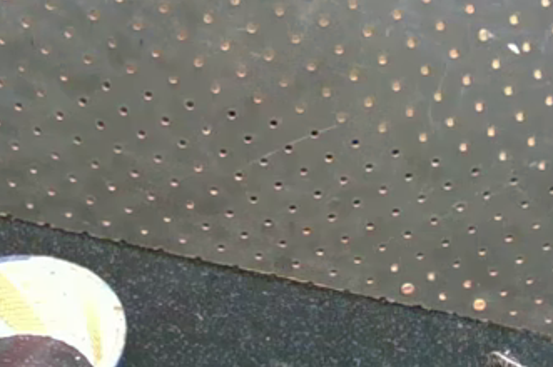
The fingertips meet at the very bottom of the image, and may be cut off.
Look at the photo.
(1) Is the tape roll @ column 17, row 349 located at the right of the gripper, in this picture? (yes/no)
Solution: No
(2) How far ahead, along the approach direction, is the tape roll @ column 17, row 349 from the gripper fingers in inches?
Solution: 5
